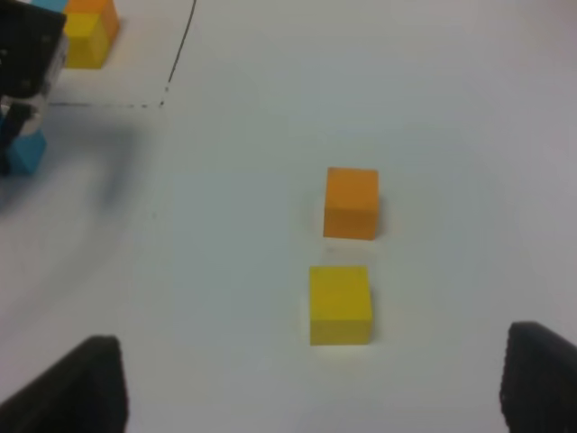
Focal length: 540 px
Measure the point at (456,285) to the spot at (88,31), straight line.
Answer:
42.9 centimeters
Camera distance of the point at (23,157)?
Answer:
47.1 centimeters
What distance is there between the point at (489,264) and the point at (174,218)?
Answer:
24.8 centimeters
Quick one: the point at (456,285) nearer the lens than the spot at (88,31)? (Y/N)
Answer:
Y
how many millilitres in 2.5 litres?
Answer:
2.5 litres is 2500 millilitres.
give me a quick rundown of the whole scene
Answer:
A pale tabletop has two separate blocks near the middle, one orange and one yellow. More blocks in blue, orange and yellow are at the upper left, partly hidden by a dark object, with thin dark lines on the table nearby. Two blurry dark shapes, likely the gripper's fingers, show at the bottom corners.
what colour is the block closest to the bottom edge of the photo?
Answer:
It's yellow.
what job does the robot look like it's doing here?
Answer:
It looks like it's picking up or arranging small coloured blocks on a table.
